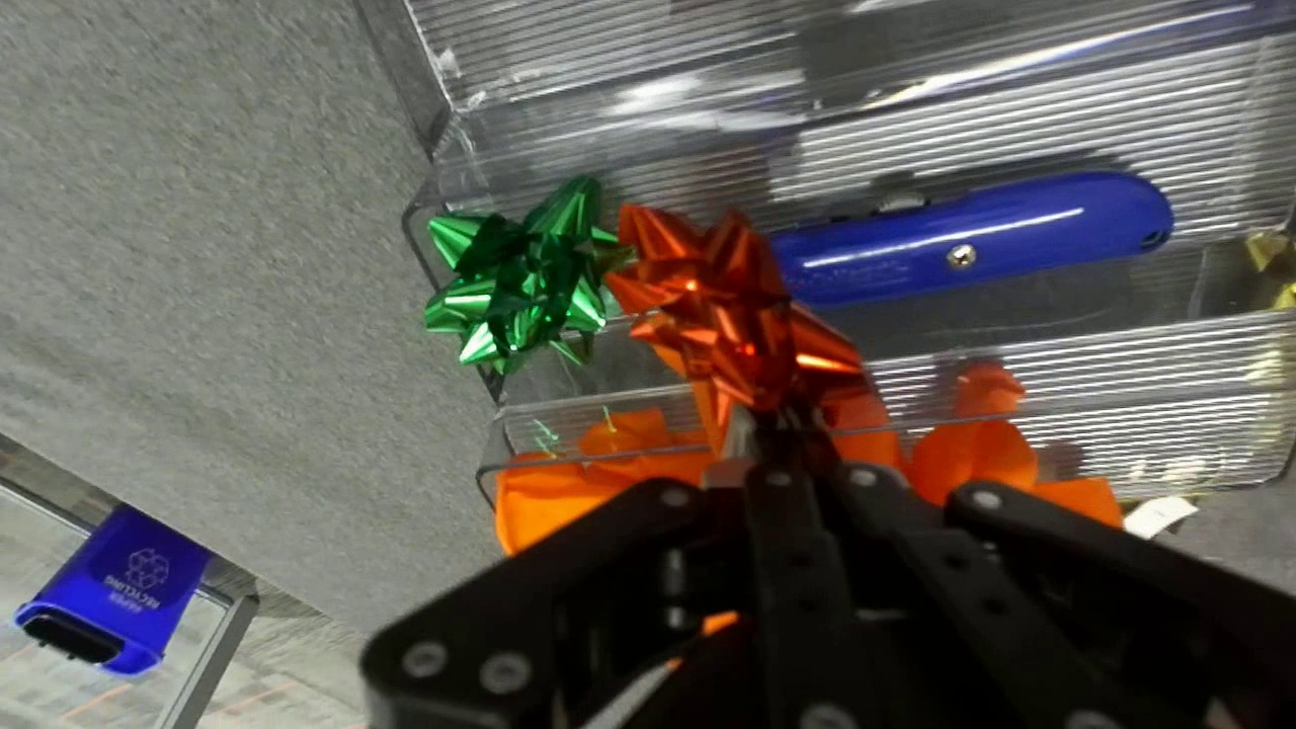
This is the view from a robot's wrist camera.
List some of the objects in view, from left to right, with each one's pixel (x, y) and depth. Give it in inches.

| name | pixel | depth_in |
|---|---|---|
| blue recycling bin | [115, 605] | 63.0 |
| green gift bow | [518, 290] | 8.7 |
| orange gift bow | [715, 303] | 6.0 |
| clear plastic organizer tray | [783, 113] | 9.1 |
| orange gift bow | [953, 455] | 8.6 |
| blue utility knife | [1035, 225] | 8.1 |

